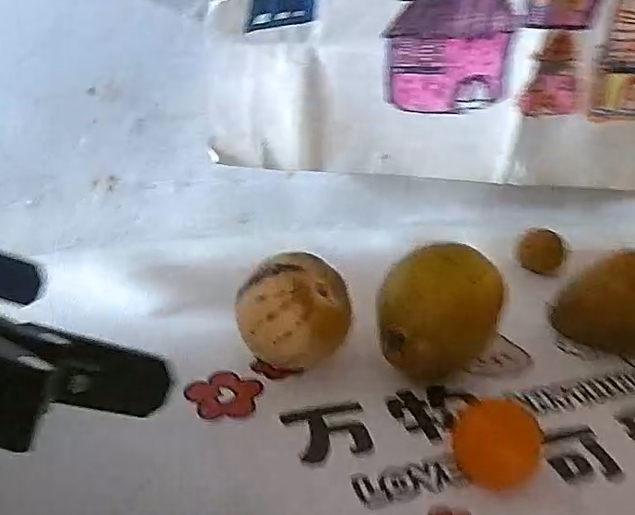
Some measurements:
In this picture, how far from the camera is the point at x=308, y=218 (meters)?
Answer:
approx. 0.408 meters
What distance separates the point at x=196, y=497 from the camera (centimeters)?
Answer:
approx. 22.5 centimeters
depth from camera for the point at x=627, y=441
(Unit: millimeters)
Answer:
approx. 263 millimeters
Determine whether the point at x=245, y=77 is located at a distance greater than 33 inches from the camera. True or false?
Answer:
false
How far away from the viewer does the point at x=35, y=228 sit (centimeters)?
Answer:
approx. 36.3 centimeters
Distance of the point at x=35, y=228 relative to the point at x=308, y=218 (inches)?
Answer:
approx. 6.2 inches
